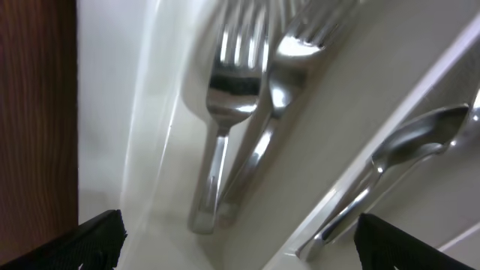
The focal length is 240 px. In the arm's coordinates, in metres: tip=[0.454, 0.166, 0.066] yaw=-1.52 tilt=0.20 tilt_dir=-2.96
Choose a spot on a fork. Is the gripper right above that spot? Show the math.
Fork: at (238, 68)
Where the gripper would land: (235, 127)
Offset right in the image ≈ 0.002 m
Offset up in the image ≈ 0.039 m
Image right, in the arm's axes = (cos(yaw), sin(yaw)) = (cos(-1.52), sin(-1.52)) = (0.051, -0.999)
Image up, in the arm's axes = (-sin(yaw), cos(yaw)) = (0.999, 0.051)
Move = offset right × image right + offset up × image up = 0.002 × (0.051, -0.999) + 0.039 × (0.999, 0.051) = (0.039, 0.000) m
New position = tip + move = (0.454, 0.166) + (0.039, 0.000) = (0.493, 0.166) m
Distance to move = √(0.039² + 0.000²) = 0.039 m
Lined up (within 0.02 m)? 0.039 ≥ 0.02, so no
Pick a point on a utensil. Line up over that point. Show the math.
Utensil: at (319, 25)
Where the gripper would land: (235, 127)
Offset right in the image ≈ 0.041 m
Offset up in the image ≈ 0.058 m
Image right, in the arm's axes = (cos(yaw), sin(yaw)) = (cos(-1.52), sin(-1.52)) = (0.051, -0.999)
Image up, in the arm's axes = (-sin(yaw), cos(yaw)) = (0.999, 0.051)
Move = offset right × image right + offset up × image up = 0.041 × (0.051, -0.999) + 0.058 × (0.999, 0.051) = (0.060, -0.038) m
New position = tip + move = (0.454, 0.166) + (0.060, -0.038) = (0.514, 0.128) m
Distance to move = √(0.060² + (-0.038)²) = 0.071 m
Lined up before the move (within 0.02 m)? 0.071 ≥ 0.02, so no
